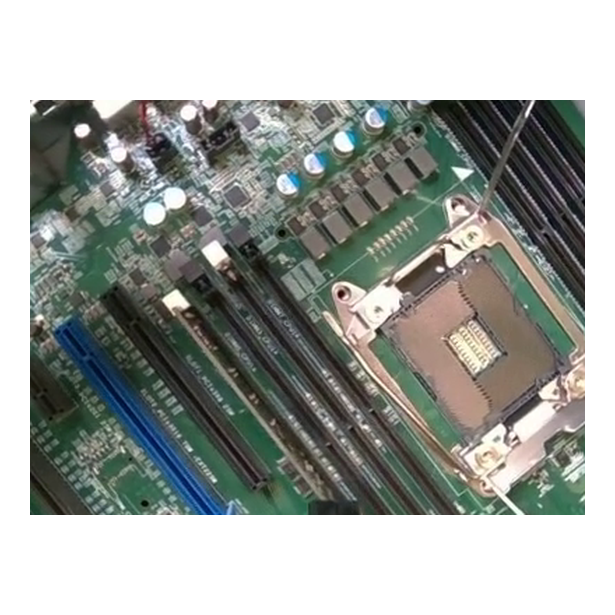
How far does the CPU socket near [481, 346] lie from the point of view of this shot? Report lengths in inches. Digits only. 8.5
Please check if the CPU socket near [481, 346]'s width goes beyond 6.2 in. no
